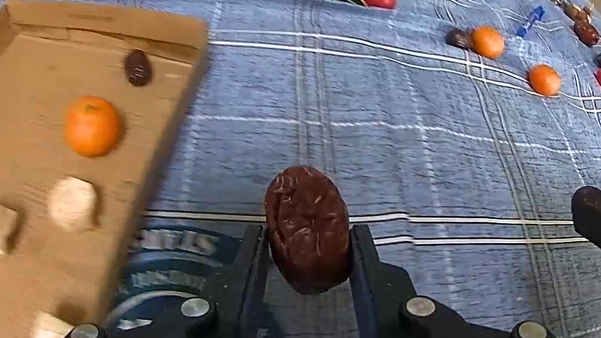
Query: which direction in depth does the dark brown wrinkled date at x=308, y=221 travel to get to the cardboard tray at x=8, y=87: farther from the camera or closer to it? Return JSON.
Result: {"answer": "farther"}
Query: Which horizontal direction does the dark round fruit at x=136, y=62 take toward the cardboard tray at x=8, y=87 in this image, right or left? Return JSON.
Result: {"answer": "left"}
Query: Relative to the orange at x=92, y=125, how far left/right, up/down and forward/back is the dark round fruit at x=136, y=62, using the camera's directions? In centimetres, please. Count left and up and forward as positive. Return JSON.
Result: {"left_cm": -0.3, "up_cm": 4.5, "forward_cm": 4.9}
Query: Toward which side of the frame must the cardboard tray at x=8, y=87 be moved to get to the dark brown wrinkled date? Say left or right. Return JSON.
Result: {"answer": "right"}
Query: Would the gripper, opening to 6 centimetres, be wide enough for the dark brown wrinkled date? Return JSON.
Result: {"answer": true}
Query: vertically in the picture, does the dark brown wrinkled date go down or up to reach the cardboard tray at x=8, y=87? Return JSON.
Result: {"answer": "up"}
